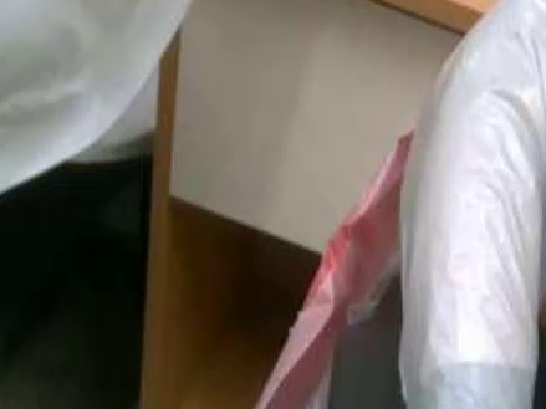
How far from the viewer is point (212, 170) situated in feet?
1.605

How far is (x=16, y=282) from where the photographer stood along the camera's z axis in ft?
1.719

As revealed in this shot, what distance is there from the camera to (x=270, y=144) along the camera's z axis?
46.7 cm

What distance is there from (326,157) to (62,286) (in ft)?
1.731

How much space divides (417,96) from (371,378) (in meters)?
0.324

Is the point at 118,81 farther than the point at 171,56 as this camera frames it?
No

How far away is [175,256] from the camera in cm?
55.1

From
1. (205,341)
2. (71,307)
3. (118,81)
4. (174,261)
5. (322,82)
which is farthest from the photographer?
(71,307)

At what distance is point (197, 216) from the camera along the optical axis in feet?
1.910

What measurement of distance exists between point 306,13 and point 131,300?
52.5cm

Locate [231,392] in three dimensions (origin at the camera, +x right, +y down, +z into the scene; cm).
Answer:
(-4.5, 15.9, 69.3)

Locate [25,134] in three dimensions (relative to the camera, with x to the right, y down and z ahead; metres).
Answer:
(-0.119, -0.024, 0.326)

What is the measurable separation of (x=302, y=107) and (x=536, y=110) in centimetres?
33.8

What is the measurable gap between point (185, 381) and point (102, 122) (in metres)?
0.352

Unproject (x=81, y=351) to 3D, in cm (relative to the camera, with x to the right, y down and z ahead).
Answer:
(-23.0, 13.6, 78.1)

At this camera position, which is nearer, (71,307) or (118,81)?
(118,81)

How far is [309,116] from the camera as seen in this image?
1.477 ft

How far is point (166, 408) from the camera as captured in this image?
0.618m

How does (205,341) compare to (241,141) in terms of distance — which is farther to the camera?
(205,341)

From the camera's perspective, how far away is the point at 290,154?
1.525 feet

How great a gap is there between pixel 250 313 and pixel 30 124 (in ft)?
1.648

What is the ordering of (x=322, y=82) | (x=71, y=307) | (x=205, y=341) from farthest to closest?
1. (x=71, y=307)
2. (x=205, y=341)
3. (x=322, y=82)

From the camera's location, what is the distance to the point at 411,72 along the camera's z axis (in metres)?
0.417
